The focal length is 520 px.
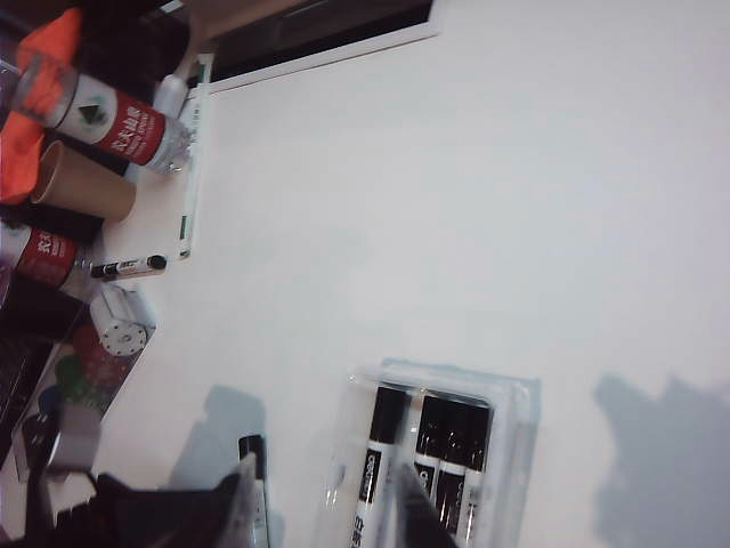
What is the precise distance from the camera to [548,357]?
0.875 ft

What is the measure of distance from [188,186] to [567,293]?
41.6 centimetres

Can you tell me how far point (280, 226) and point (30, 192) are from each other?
35.3 cm

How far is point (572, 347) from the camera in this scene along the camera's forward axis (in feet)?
0.855

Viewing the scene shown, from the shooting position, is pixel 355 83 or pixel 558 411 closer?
pixel 558 411

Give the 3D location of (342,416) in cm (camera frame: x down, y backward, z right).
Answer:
(9.4, -33.9, -1.9)

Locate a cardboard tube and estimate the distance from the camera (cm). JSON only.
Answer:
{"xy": [79, 184], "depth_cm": 58.9}

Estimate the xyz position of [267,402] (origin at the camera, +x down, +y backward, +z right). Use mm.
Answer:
(97, -388, -78)

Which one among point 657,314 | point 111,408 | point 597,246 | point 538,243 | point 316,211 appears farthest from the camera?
point 111,408

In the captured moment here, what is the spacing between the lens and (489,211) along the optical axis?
0.312 m

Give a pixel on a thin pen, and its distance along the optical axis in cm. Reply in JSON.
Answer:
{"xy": [127, 268], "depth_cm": 56.9}

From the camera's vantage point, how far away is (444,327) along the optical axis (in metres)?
0.310

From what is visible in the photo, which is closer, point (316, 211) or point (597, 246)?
point (597, 246)

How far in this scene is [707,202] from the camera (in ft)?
0.787

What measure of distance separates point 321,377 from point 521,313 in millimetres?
150

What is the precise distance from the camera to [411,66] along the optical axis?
0.391 m

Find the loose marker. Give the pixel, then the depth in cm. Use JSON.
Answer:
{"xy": [253, 448], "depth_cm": 37.3}

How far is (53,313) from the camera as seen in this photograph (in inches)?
21.63

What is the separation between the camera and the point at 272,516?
13.92 inches

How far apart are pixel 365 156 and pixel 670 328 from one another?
240 millimetres

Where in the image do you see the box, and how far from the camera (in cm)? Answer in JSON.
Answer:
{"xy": [519, 446], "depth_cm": 26.4}
